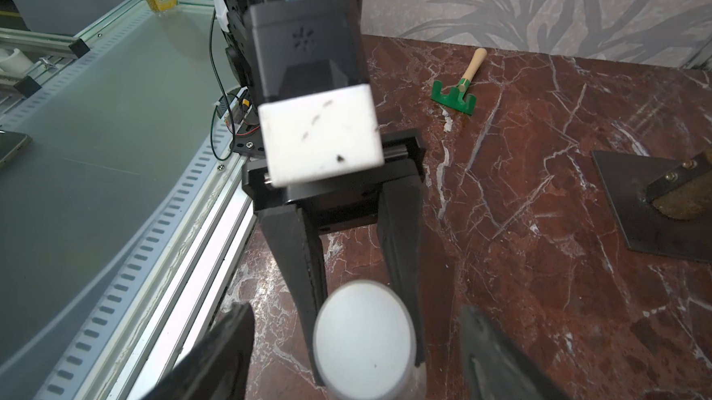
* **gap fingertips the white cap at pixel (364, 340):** 1.4 cm
